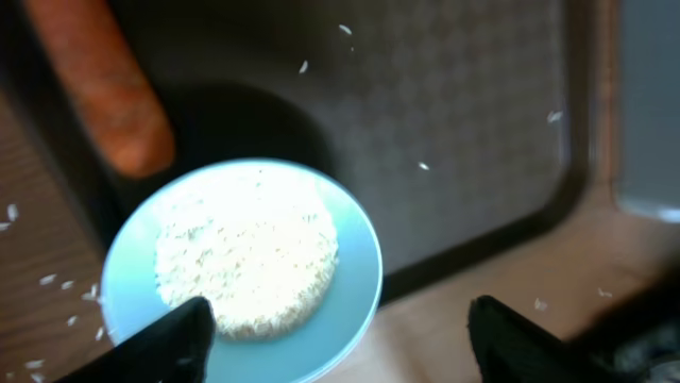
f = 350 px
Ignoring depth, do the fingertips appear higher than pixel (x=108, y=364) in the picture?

yes

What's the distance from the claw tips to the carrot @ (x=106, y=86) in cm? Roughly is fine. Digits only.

12

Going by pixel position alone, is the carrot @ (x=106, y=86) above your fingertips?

yes

